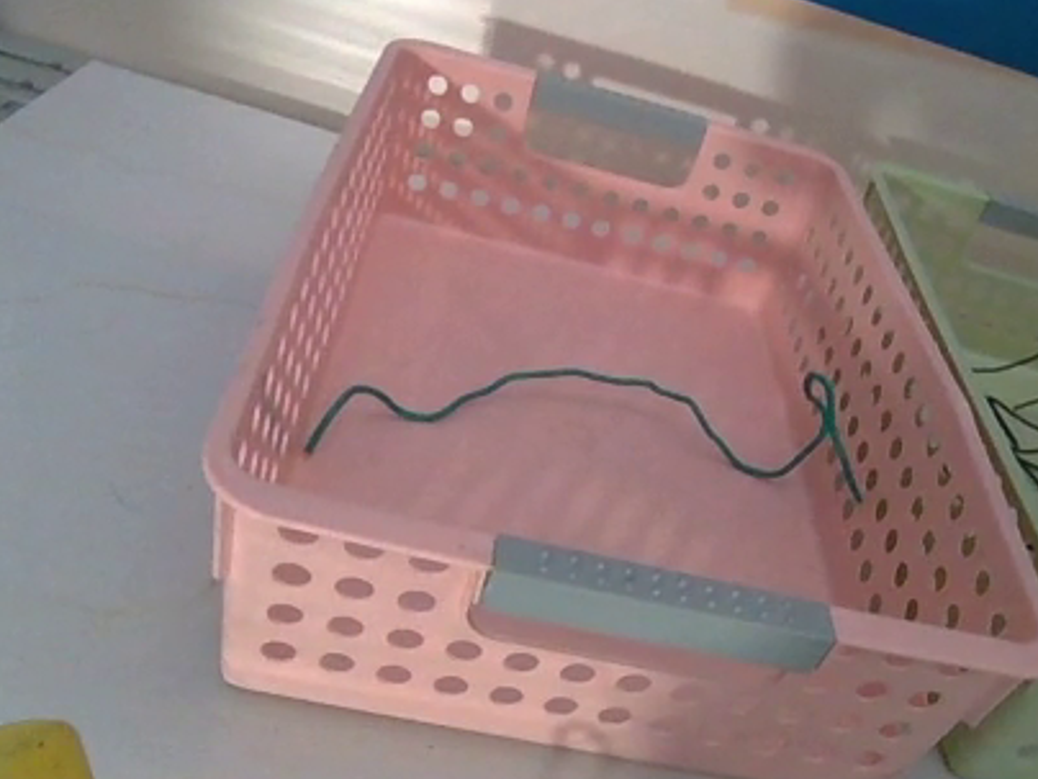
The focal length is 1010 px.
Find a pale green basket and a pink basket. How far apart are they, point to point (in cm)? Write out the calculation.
Pale green basket: at (954, 232), depth ≈ 48.8 cm
Pink basket: at (517, 577), depth ≈ 21.3 cm
Offset across the image ≈ 22.9 cm
Depth offset = 48.8 - 21.3 = 27.5 cm
Straight-line distance = √(offset across the image² + depth offset²) = √(22.9² + 27.5²) = 35.8 cm
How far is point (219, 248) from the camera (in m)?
0.419
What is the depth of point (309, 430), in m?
0.346
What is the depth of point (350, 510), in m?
0.214
